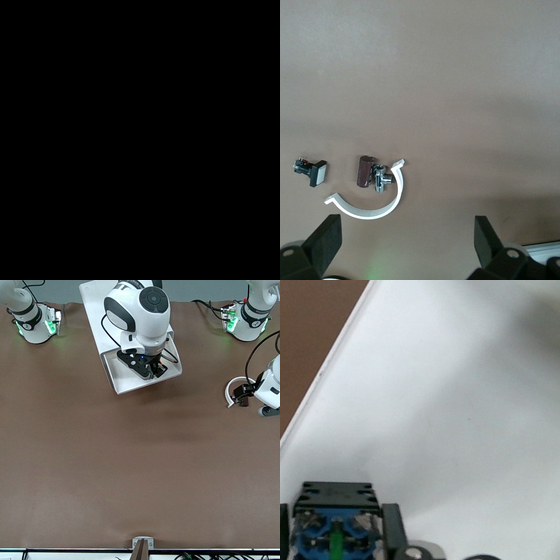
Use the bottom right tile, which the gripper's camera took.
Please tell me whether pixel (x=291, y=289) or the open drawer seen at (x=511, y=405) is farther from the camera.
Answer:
pixel (x=291, y=289)
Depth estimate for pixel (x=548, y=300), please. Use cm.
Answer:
about 16.3 centimeters
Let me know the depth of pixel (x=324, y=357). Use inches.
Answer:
about 14.2 inches
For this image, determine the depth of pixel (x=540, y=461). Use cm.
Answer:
about 20.3 centimeters
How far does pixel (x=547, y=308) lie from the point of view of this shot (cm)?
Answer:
about 16.7 centimeters
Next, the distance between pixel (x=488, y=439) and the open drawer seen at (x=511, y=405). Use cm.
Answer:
about 2.0 centimeters
